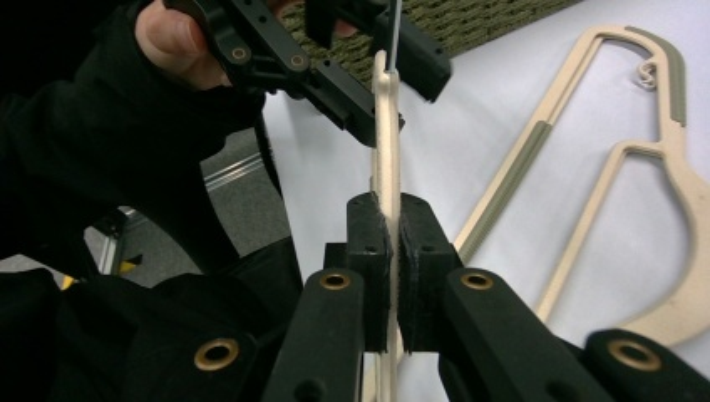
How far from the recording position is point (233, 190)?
4.280ft

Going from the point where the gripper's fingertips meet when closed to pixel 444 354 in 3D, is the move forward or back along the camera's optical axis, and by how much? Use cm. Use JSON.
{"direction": "back", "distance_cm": 3.8}

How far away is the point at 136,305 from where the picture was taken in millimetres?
296

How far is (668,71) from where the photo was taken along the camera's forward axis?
26.8cm

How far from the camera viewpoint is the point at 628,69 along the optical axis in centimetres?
28.5

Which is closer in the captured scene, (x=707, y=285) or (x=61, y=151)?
(x=707, y=285)

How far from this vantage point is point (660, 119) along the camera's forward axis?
0.244m

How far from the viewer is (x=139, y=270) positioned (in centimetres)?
119.1

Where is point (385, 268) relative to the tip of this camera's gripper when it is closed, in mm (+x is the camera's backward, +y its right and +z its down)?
(31, -2, 9)

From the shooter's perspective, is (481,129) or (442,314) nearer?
(442,314)

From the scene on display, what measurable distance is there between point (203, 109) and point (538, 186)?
232 millimetres

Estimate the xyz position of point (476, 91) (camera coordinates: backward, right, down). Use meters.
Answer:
(-0.321, 0.108, -0.097)

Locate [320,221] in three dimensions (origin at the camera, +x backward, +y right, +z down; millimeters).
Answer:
(-280, -26, 16)

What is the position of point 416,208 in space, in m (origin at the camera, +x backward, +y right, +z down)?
(-0.106, 0.018, 0.002)

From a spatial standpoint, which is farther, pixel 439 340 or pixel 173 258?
pixel 173 258

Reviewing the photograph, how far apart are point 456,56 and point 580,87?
12.1 cm

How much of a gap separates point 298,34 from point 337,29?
110 mm

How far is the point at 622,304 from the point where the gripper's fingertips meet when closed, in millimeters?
155

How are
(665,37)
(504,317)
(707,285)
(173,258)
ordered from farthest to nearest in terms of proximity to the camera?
(173,258) > (665,37) > (707,285) > (504,317)

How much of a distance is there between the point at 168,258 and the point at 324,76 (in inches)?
48.64

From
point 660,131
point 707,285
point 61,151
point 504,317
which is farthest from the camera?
point 61,151

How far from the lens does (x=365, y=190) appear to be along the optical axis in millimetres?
286

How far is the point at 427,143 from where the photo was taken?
299 mm

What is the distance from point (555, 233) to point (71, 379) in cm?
33.2

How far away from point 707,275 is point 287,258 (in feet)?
1.123

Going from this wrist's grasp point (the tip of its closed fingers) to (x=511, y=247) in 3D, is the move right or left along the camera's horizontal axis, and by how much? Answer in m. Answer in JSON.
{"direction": "right", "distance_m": 0.087}

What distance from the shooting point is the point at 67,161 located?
26.4 cm
